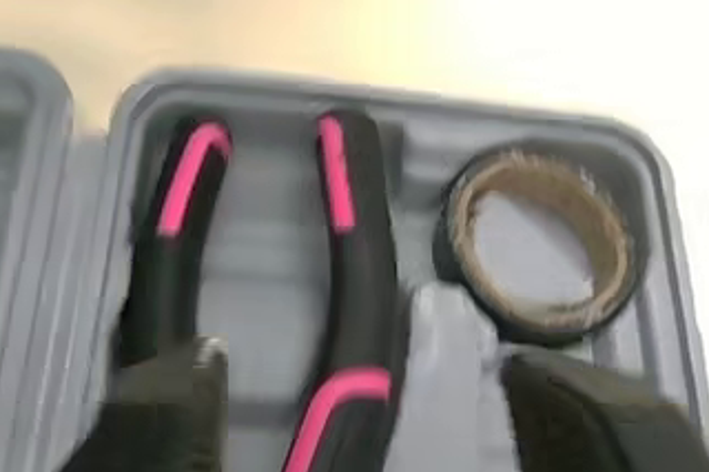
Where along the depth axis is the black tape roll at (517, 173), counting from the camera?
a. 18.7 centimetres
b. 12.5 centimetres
a.

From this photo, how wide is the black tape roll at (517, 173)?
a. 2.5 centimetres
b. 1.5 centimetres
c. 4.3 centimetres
c.

